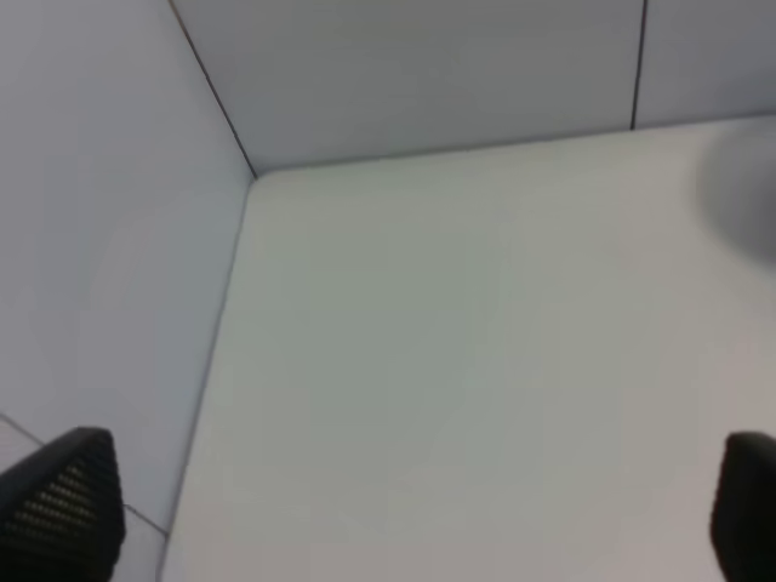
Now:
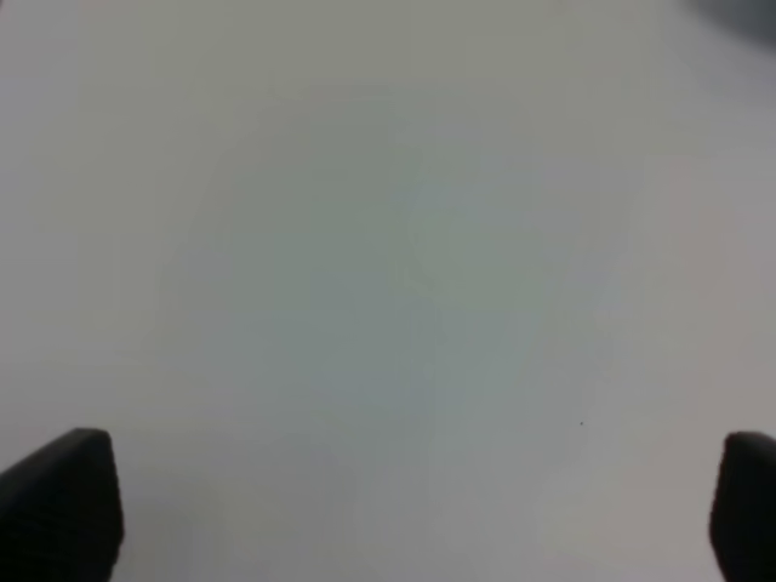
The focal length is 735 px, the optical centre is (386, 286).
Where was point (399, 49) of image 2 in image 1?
[517, 329]
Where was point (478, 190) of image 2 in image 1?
[599, 455]
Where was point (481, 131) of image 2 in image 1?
[594, 398]
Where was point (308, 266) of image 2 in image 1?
[479, 538]
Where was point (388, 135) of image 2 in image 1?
[521, 411]
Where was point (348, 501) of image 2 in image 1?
out of view
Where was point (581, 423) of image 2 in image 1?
out of view
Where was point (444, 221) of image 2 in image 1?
[576, 486]
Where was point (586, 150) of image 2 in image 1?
[682, 407]
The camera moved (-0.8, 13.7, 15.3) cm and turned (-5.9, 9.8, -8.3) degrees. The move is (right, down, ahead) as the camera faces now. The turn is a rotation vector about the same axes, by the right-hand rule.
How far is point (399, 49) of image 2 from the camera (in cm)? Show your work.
Match in image 1: (517, 329)
Lens distortion: small
Corrected for the turn = (517, 329) rotated by (5.9, -9.8, 8.3) degrees = (388, 262)
Shift in y = 262 - 49 = 213 px
Pixels from centre = 262 - 286 = -24 px
Depth = (focal length * move down - pixels from centre * move ahead) / shift = (735 * 13.7 - (-24) * 15.3) / 213 = (10069.5 - (-367.2)) / 213 = 10436.7 / 213 = 49.0 cm
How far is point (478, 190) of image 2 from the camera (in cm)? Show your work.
Match in image 1: (599, 455)
Lens distortion: small
Corrected for the turn = (599, 455) rotated by (5.9, -9.8, 8.3) degrees = (446, 392)
Shift in y = 392 - 190 = 202 px
Pixels from centre = 392 - 286 = 106 px
Depth = (focal length * move down - pixels from centre * move ahead) / shift = (735 * 13.7 - 106 * 15.3) / 202 = (10069.5 - 1621.8) / 202 = 8447.7 / 202 = 41.8 cm
